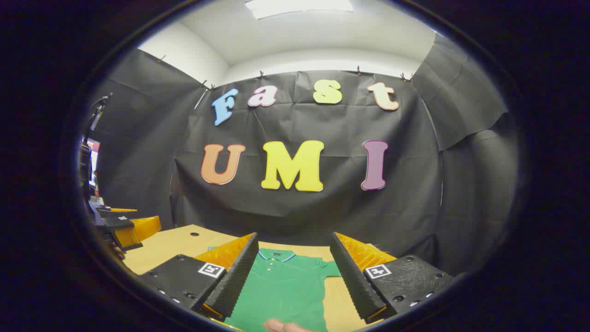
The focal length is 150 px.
Need depth of the point at <215, 111> from the camera. In inches, please. Answer: 39.7
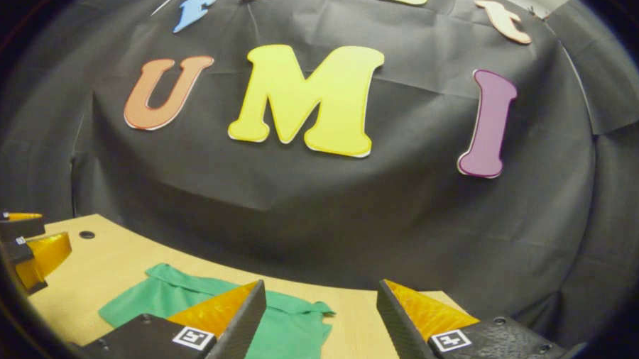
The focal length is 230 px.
Need depth of the point at <400, 277> from the camera. In inches, please. Answer: 20.1
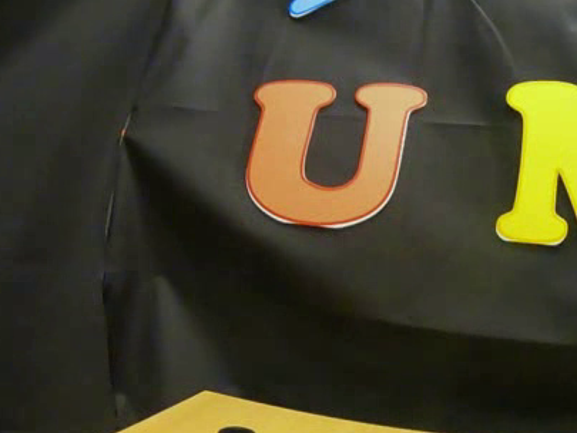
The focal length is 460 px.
Need depth of the point at <338, 208> from the camera. In inches, please. Answer: 30.0
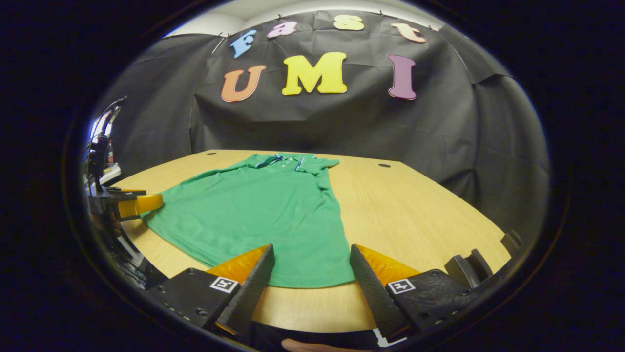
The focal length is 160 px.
Need depth of the point at <195, 193> from the camera. In inches, please. Answer: 10.0
